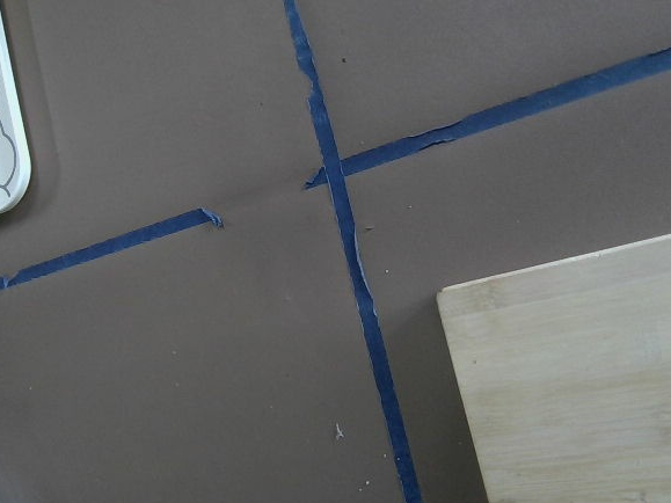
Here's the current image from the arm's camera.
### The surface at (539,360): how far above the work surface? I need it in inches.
around 0.6 inches

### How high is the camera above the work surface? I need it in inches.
around 11.7 inches

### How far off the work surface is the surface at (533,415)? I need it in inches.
around 0.7 inches

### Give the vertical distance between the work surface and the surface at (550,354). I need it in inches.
around 0.6 inches

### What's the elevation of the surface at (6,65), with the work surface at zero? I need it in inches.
around 0.0 inches

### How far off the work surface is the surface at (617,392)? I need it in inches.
around 0.6 inches

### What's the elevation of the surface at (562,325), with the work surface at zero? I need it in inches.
around 0.6 inches

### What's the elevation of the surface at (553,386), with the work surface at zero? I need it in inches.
around 0.6 inches

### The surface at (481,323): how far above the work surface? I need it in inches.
around 0.6 inches

